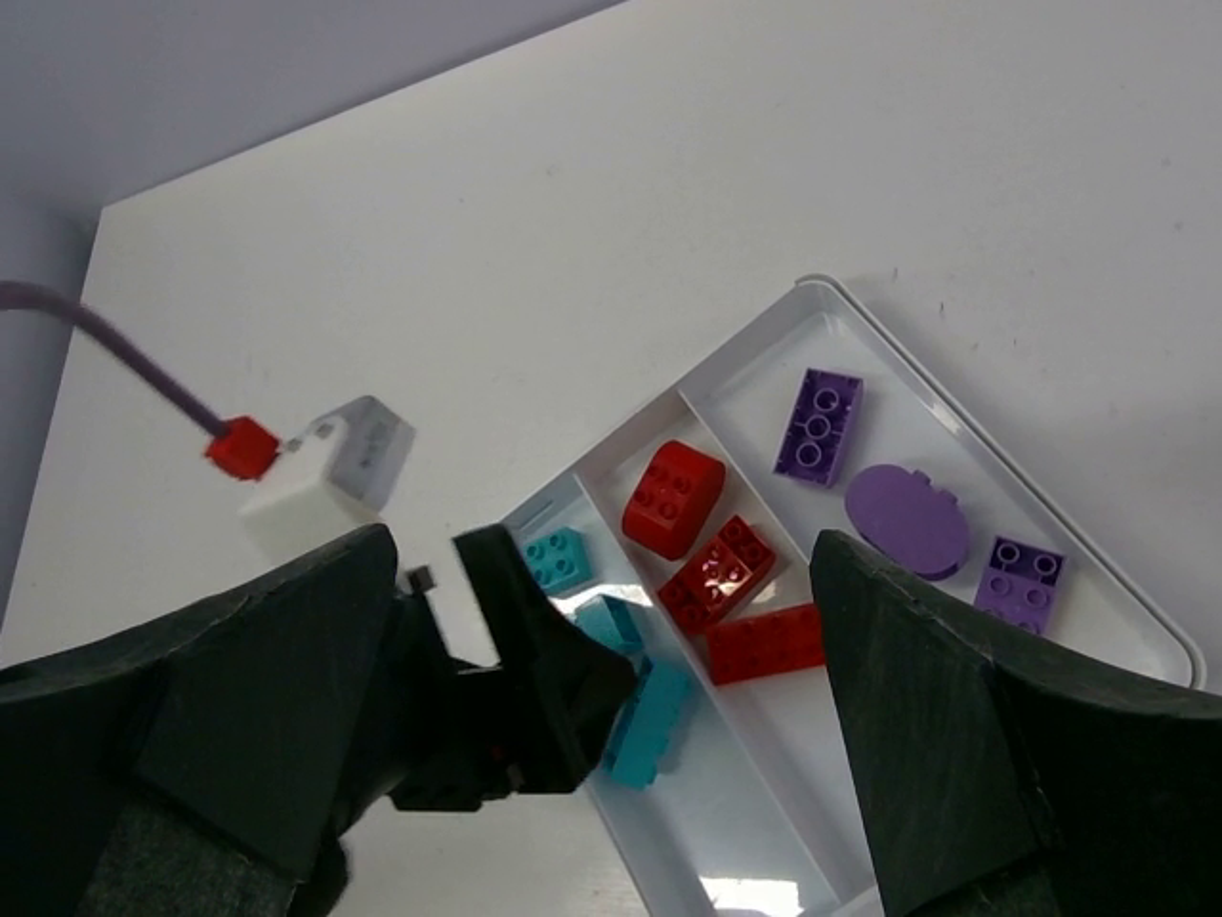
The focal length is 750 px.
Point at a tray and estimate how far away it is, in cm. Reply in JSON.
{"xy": [745, 826], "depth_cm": 38.3}
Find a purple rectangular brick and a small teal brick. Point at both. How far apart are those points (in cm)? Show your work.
Purple rectangular brick: pixel (821, 421), depth ≈ 41.2 cm
Small teal brick: pixel (558, 562), depth ≈ 44.4 cm
Offset across the image ≈ 16.9 cm
Depth offset = 44.4 − 41.2 = 3.2 cm
Distance = √(offset across the image² + depth offset²) = √(16.9² + 3.2²) = 17.2 cm
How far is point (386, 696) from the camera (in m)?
0.244
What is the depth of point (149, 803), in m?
0.076
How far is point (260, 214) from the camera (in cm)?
70.5
